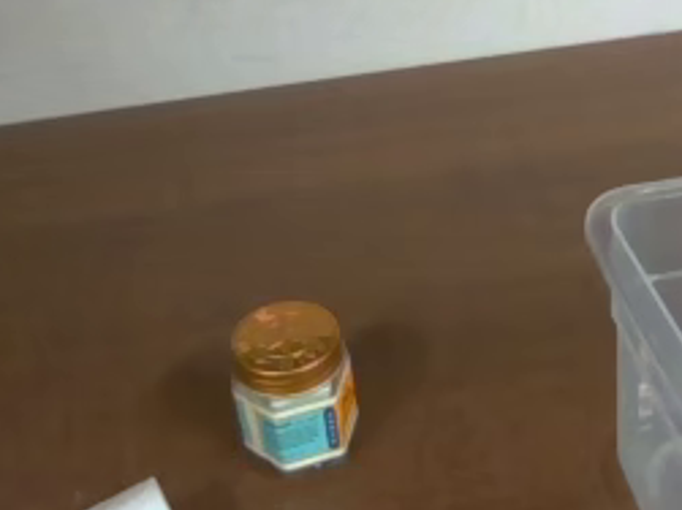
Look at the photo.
the jar near (297,408) est. width:
4.2 centimetres.
measured depth of the jar near (297,408):
30.8 centimetres.
